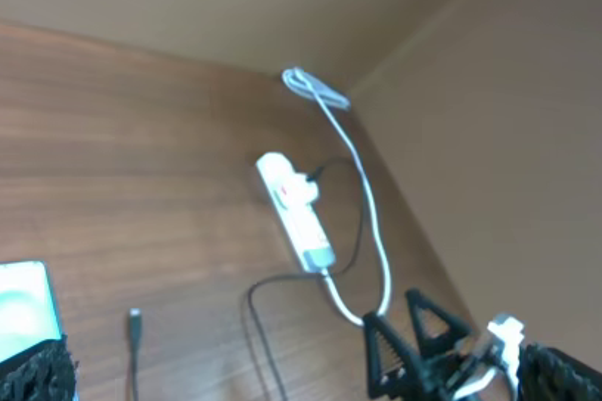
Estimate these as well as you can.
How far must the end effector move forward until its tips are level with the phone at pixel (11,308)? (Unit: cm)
Close to 26.5 centimetres.
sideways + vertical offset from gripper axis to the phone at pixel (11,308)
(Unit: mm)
Shift 263 millimetres left and 204 millimetres down.
